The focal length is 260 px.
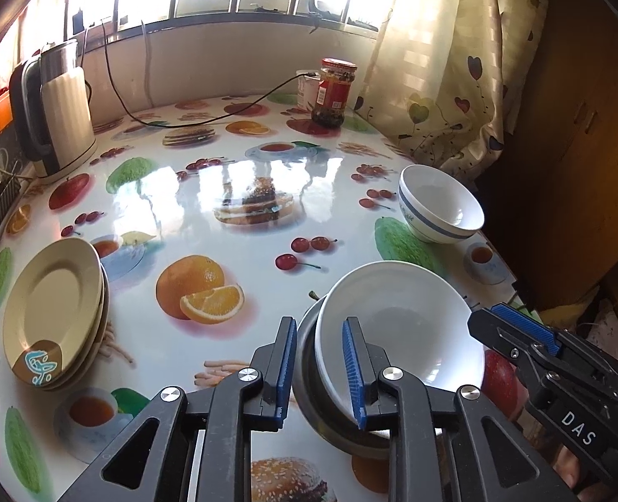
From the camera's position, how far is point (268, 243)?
0.252 metres

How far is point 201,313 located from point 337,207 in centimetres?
19.4

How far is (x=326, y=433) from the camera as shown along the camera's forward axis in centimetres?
10.3

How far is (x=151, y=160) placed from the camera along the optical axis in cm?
31.8

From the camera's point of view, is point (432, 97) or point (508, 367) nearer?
point (508, 367)

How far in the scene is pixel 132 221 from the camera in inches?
9.48

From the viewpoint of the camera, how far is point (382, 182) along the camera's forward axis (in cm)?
35.7

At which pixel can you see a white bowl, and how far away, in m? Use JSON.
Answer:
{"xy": [403, 326], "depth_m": 0.158}

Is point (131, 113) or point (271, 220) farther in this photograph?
point (131, 113)

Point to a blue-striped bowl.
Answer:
(440,211)

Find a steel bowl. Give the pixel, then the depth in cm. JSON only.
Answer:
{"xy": [309, 385], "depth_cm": 11.3}

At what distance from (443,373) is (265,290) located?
0.155m

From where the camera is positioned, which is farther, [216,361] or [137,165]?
[137,165]

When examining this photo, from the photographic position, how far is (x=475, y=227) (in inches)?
9.16

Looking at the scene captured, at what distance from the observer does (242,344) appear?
0.602 feet

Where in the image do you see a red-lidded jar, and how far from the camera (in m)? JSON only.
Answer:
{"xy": [336, 92], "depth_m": 0.404}

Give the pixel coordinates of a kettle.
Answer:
(55, 113)

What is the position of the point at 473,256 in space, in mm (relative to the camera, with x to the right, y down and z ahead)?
(216, 6, 291)

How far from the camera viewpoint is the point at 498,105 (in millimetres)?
391

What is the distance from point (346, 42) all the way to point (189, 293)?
69.3 cm

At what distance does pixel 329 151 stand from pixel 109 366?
0.403m

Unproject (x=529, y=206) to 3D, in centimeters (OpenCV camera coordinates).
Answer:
(81.8, -17.6, 68.6)
